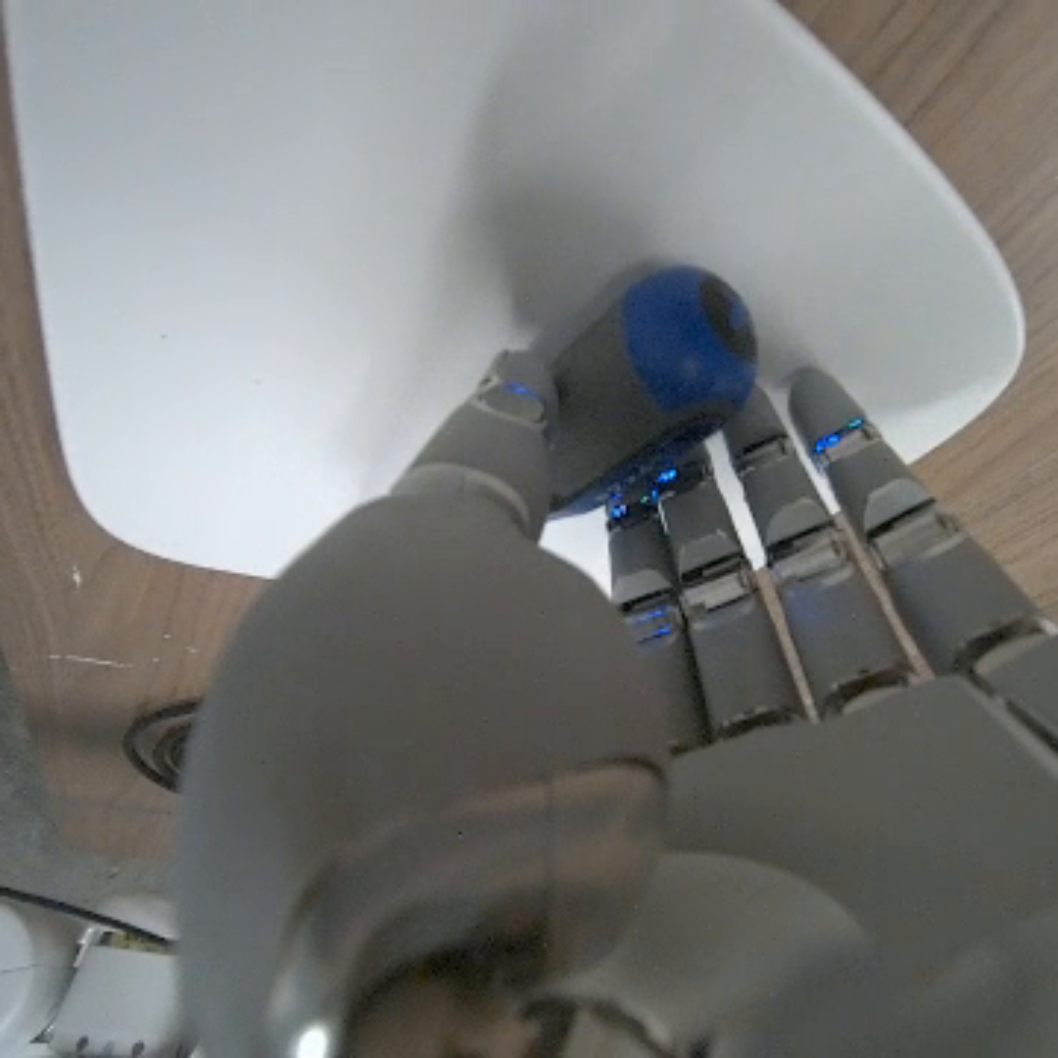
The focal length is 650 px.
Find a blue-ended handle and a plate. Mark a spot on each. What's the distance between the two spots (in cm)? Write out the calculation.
Blue-ended handle: pixel (674, 342), depth ≈ 12.8 cm
Plate: pixel (342, 239), depth ≈ 14.5 cm
Difference across the image ≈ 7.7 cm
Depth difference = 14.5 - 12.8 = 1.7 cm
Straight-line distance = sqrt(difference across the image^2 + depth difference^2) = sqrt(7.7^2 + 1.7^2) = 7.9 cm
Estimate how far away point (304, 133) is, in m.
0.128
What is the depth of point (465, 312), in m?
0.161
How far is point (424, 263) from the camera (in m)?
0.150
